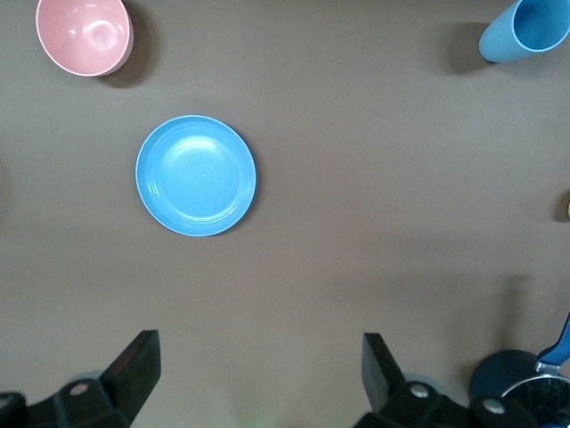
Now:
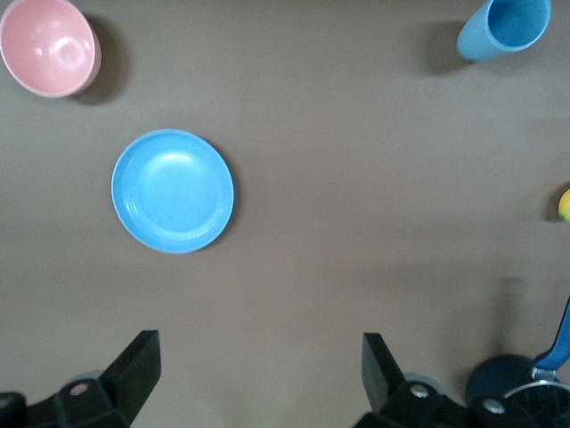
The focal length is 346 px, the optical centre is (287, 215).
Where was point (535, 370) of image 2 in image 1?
[539, 365]
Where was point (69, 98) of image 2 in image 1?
[99, 79]
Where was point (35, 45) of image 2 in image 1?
[69, 25]
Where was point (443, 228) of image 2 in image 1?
[456, 224]
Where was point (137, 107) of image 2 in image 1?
[165, 92]
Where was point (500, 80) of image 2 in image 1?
[519, 82]
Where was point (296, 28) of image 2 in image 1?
[324, 22]
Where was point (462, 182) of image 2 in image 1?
[477, 179]
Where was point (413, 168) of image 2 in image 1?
[430, 164]
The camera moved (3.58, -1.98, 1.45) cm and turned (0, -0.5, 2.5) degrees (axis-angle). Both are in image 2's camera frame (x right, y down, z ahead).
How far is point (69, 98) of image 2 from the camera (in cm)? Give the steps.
Match in image 1: (99, 79)
Lens distortion: small
Without the rotation = (99, 79) rotated by (0, 0.5, -2.5) degrees = (97, 88)
Shift in x = 97 - 69 = 28 px
Pixels from centre = 97 - 287 = -190 px
Depth = (focal length × move right - pixels from centre × move ahead) / shift = (346 × 3.58 - (-190) × 1.45) / 28 = (1238.68 - (-275.5)) / 28 = 1514.18 / 28 = 54.1 cm
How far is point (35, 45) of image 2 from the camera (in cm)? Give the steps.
Match in image 1: (69, 25)
Lens distortion: small
Without the rotation = (69, 25) rotated by (0, 0.5, -2.5) degrees = (65, 36)
Shift in x = 65 - 35 = 30 px
Pixels from centre = 65 - 287 = -222 px
Depth = (focal length × move right - pixels from centre × move ahead) / shift = (346 × 3.58 - (-222) × 1.45) / 30 = (1238.68 - (-321.9)) / 30 = 1560.58 / 30 = 52.0 cm
